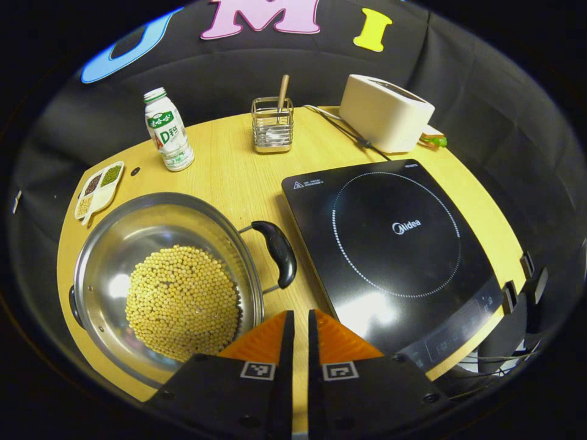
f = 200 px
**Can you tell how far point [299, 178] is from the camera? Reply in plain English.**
The camera is 25.3cm from point [299, 178].

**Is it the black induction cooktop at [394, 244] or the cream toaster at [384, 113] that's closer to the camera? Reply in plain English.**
The black induction cooktop is nearer.

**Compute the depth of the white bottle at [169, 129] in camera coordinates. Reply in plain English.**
It's about 25.9cm away.

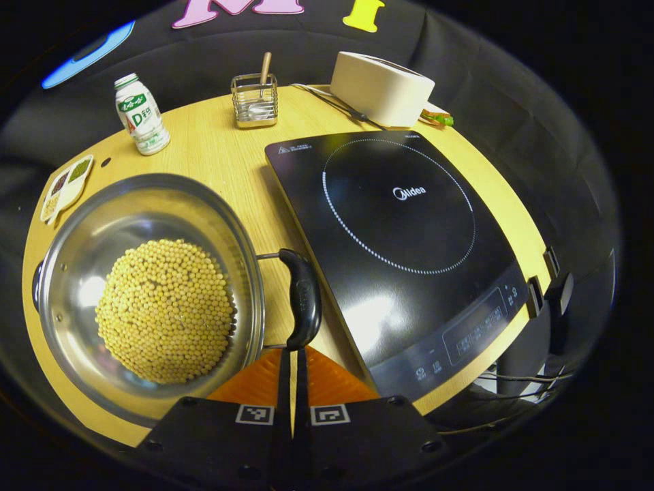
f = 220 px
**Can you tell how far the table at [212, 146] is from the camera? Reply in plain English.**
The camera is 29.1cm from the table at [212, 146].

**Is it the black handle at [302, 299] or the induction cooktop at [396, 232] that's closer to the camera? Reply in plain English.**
The black handle is nearer.

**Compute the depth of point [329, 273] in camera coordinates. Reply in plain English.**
It's about 17.3cm away.

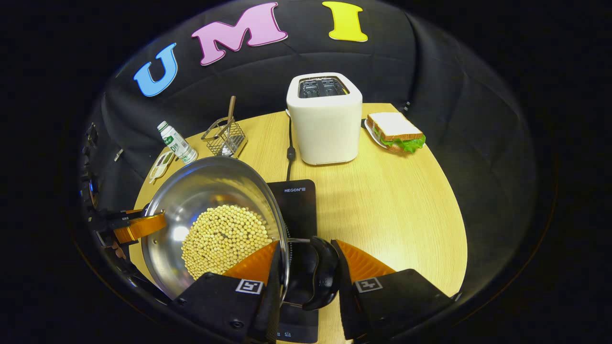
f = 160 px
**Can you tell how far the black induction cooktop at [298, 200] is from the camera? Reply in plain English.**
The camera is 24.1cm from the black induction cooktop at [298, 200].

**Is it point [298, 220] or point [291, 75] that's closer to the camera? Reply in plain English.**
Point [298, 220] is nearer.

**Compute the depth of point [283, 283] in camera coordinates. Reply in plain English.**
It's about 8.2cm away.

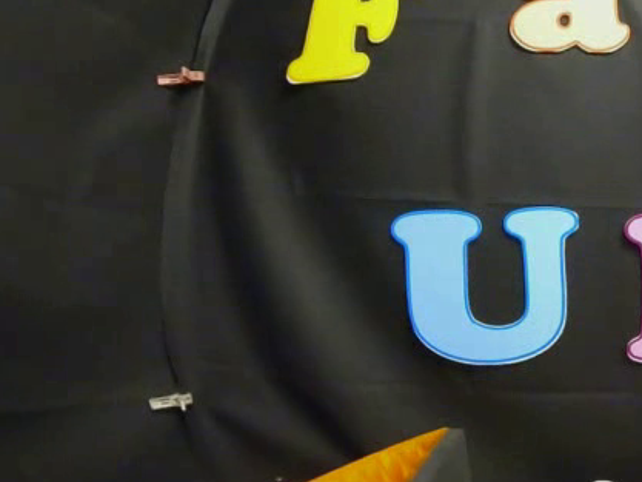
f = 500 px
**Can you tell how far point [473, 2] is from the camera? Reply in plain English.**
The camera is 87.5cm from point [473, 2].

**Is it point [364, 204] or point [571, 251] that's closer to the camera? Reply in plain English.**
Point [571, 251] is nearer.

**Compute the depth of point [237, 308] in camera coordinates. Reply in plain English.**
It's about 101.8cm away.

